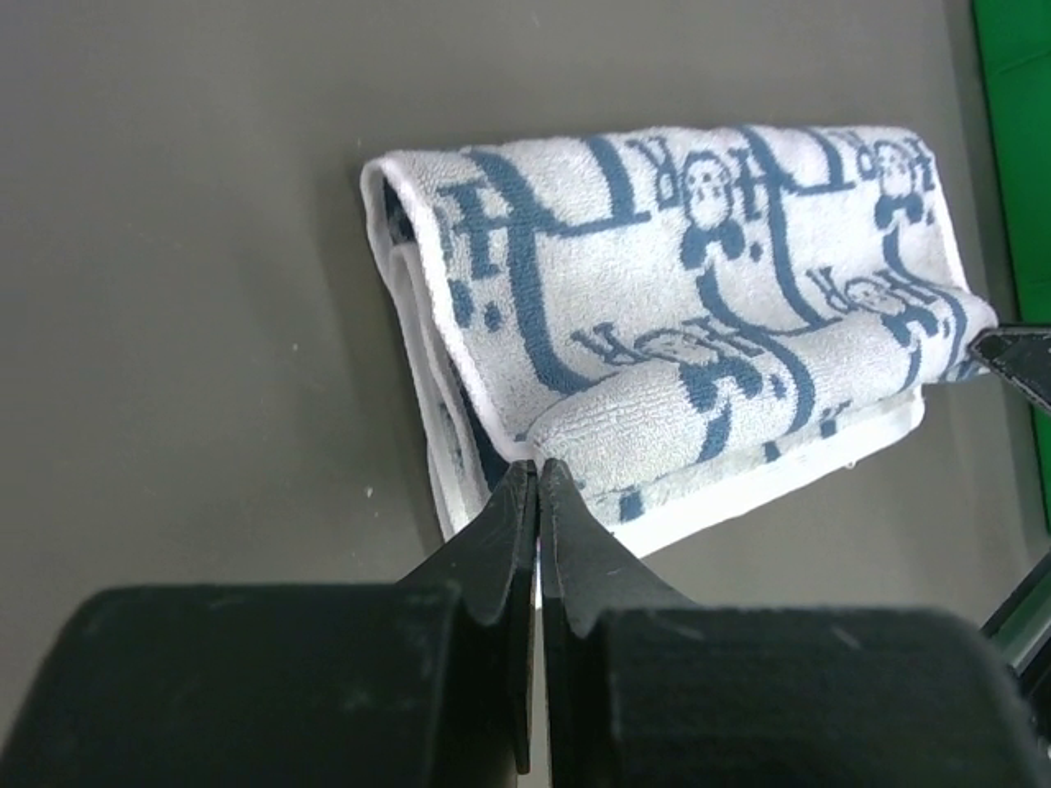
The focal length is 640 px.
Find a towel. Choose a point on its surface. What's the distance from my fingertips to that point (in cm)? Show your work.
Where the fingertips would meet: pixel (537, 478), depth ≈ 14.9 cm
Towel: pixel (706, 319), depth ≈ 21.0 cm
Ahead = object depth - fingertip depth = 21.0 - 14.9 = 6.1 cm
Right of the fingertips ≈ 5.6 cm
Down from the fingertips ≈ -4.4 cm
Straight-line distance = √(ahead² + right² + down²) = √(6.1² + 5.6² + (-4.4)²) = 9.4 cm
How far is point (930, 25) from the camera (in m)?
0.342
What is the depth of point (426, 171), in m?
0.161
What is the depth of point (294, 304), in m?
0.172
